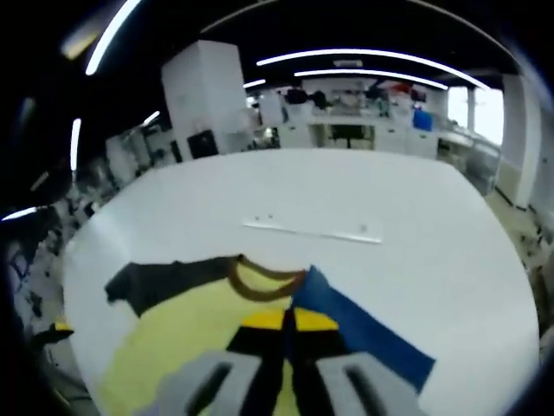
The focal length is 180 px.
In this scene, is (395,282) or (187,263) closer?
(395,282)

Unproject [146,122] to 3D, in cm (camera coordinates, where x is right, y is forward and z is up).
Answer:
(-427.5, 370.6, 313.1)

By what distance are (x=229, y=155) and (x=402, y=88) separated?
681.3 centimetres

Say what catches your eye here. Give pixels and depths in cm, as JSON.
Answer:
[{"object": "dark sleeve", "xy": [164, 279], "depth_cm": 29.1}, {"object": "brown collar", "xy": [260, 282], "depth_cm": 27.1}, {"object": "strip", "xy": [312, 231], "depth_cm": 35.4}, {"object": "table", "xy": [415, 225], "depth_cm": 31.8}, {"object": "blue sleeve", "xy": [363, 329], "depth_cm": 17.7}]

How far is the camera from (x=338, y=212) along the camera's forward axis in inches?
15.47

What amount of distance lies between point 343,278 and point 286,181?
1.258ft

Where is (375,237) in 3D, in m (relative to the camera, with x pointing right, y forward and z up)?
(0.171, 0.315, -0.025)

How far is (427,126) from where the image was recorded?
146.0cm

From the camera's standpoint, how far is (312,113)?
2162mm

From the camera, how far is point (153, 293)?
263 mm

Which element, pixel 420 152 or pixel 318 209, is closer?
pixel 318 209

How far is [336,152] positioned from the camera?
0.759m

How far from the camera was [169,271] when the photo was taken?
309 mm

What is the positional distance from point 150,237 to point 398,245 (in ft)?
2.062

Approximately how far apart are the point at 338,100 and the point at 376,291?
6.087 meters

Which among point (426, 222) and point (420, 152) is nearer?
point (426, 222)

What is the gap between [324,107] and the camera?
4.219 meters

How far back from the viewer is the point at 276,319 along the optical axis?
94 mm
